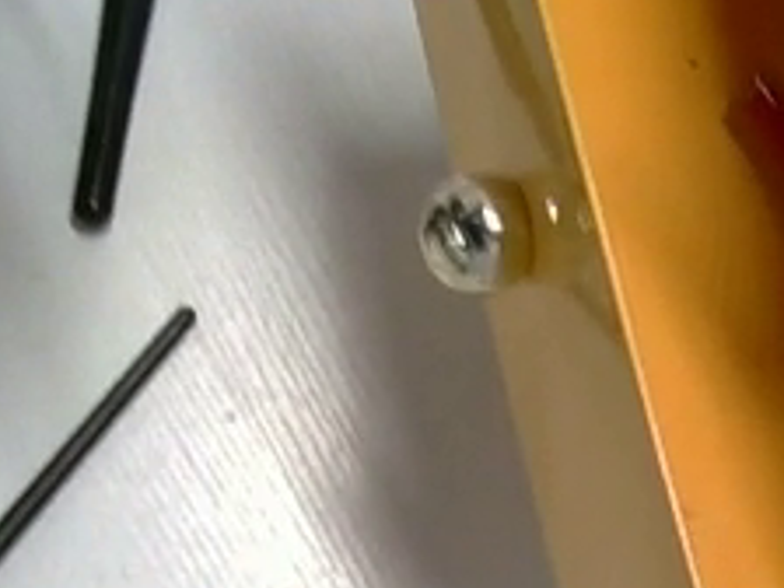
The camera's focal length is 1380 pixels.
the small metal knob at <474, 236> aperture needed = 2 cm
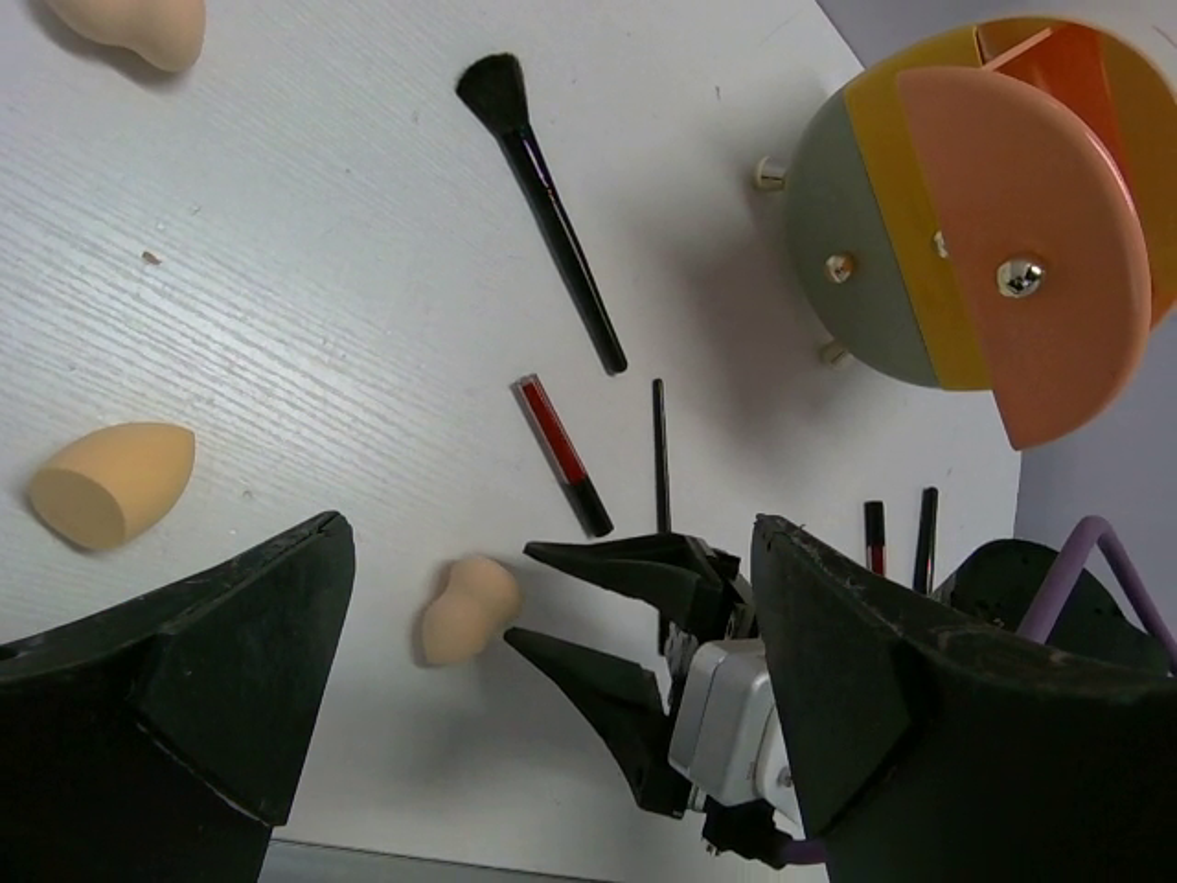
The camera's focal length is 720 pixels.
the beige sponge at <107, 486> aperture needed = 4 cm
